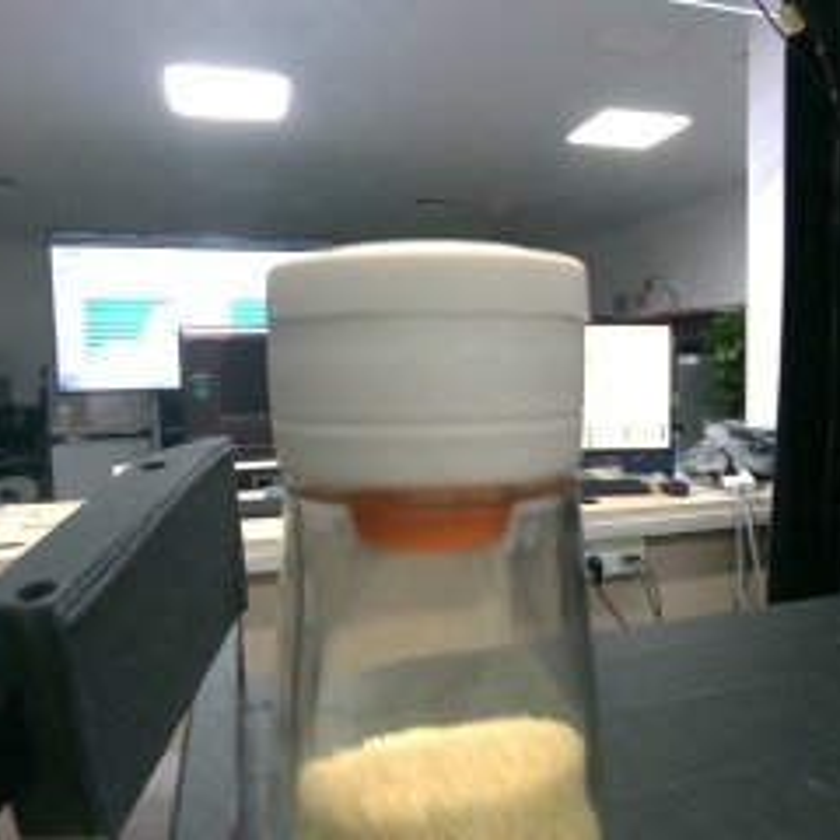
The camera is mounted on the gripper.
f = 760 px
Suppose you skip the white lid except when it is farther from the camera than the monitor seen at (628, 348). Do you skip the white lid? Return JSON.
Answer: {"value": "yes"}
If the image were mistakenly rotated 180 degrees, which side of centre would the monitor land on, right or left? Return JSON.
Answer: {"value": "left"}
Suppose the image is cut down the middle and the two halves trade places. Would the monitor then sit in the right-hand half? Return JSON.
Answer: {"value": "no"}
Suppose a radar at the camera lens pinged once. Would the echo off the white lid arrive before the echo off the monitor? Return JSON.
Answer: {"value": "yes"}
